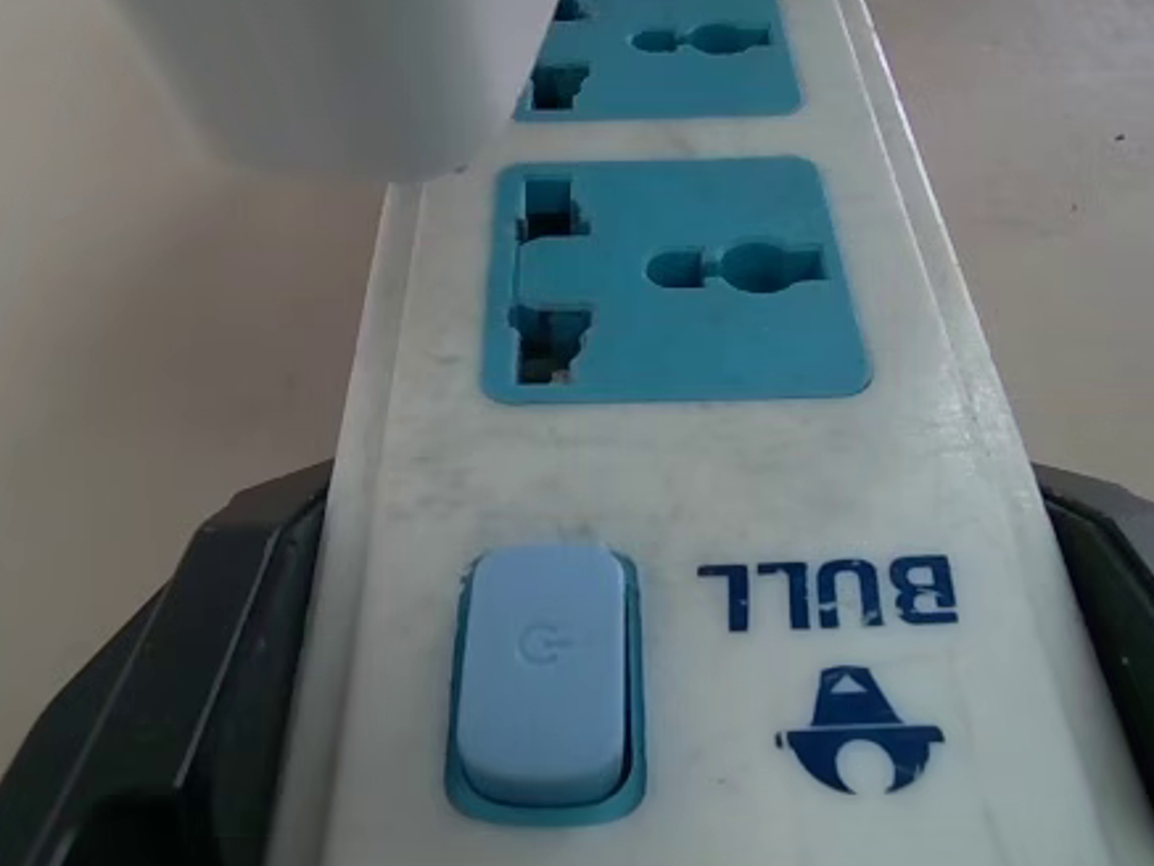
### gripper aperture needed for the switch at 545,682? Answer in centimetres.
Close to 1.1 cm.

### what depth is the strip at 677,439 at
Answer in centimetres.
Its depth is about 8.3 cm.

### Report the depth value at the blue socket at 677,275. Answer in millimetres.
Somewhere near 99 mm.

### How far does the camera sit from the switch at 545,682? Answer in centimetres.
That's 6.8 cm.

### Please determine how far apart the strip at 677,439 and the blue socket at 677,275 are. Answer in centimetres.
Best guess: 2.2 cm.

